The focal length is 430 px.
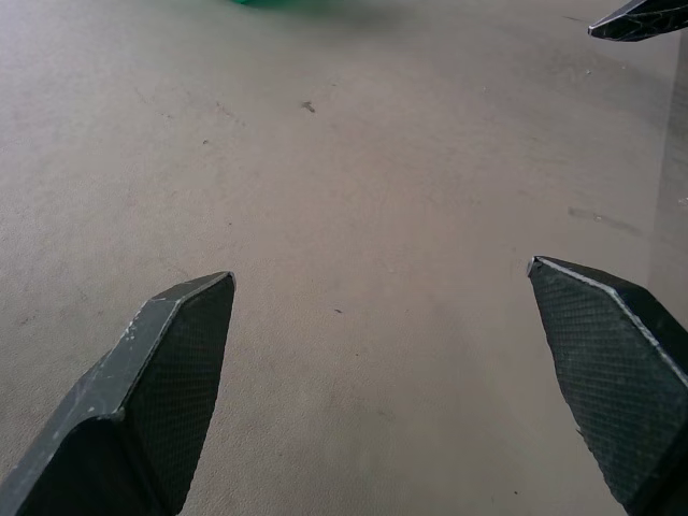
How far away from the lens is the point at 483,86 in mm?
244

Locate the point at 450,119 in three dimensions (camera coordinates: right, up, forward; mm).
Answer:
(53, 71, 214)

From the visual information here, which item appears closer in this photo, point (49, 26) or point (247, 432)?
point (247, 432)

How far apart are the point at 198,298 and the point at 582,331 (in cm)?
7.3

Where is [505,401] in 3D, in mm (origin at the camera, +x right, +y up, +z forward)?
(45, -40, 118)

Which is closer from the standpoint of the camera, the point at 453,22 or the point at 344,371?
the point at 344,371

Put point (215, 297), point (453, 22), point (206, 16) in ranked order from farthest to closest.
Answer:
point (453, 22) > point (206, 16) > point (215, 297)

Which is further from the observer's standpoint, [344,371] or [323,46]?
[323,46]

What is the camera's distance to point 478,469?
0.106 metres

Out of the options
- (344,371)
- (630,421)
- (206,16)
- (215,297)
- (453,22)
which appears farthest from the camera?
(453,22)

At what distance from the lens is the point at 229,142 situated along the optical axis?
173 mm

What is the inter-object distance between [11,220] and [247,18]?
182 mm

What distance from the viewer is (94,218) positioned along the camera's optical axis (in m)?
0.136

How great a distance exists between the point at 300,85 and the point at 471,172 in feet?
0.310

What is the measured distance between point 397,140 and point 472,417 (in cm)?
12.7

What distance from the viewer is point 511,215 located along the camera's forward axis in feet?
0.569

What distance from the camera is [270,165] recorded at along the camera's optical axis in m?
0.169

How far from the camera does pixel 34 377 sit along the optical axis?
0.336 ft

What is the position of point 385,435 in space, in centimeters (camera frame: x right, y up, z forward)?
(1.0, -4.6, 10.9)

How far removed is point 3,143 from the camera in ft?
0.490

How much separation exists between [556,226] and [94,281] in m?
0.169

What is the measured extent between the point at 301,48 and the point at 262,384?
7.67 inches

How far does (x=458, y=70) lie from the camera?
9.94 inches
